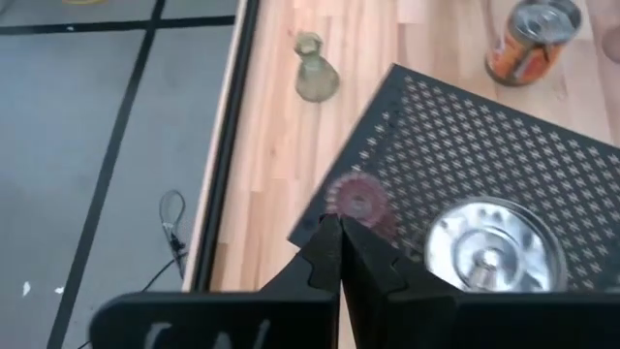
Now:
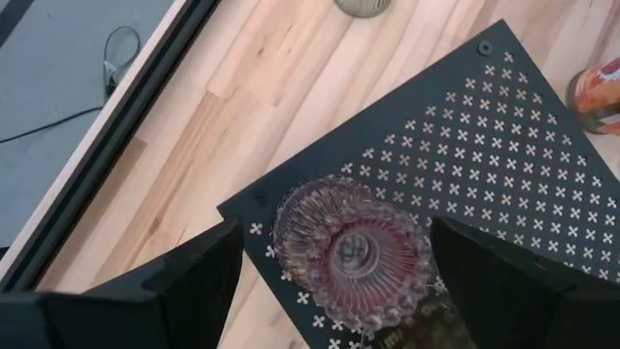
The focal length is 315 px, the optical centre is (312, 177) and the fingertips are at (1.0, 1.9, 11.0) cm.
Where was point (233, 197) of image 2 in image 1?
[295, 230]
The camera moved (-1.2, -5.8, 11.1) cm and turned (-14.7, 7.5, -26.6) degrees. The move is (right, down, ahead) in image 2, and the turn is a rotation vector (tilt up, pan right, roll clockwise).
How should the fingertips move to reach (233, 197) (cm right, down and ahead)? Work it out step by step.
Same point in image 1: (295, 230)
Lens distortion: small
Without the rotation = (295, 230) rotated by (14.7, -7.5, 26.6) degrees = (251, 129)
Disparity in y = 129 − 197 = -68 px
Pixels from centre = 129 − 177 = -48 px
Depth = (focal length × move down − pixels from centre × move ahead) ÷ disparity = (315 × (-5.8) − (-48) × 11.1) ÷ (-68) = (-1827 − (-532.8)) ÷ (-68) = -1294.2 ÷ (-68) = 19.0 cm
Right of the camera = (x − centre x) × depth ÷ focal length = (233 − 312) × 19.0 ÷ 315 = -4.8 cm
Down from the camera = (y − centre y) × depth ÷ focal length = (197 − 177) × 19.0 ÷ 315 = 1.2 cm
Offset = (right, down, depth) − fingertips = (-4.8, 1.2, 19.0) − (1.0, 1.9, 11.0) = (-5.8, -0.7, 8.0) cm
Between the fingers? no
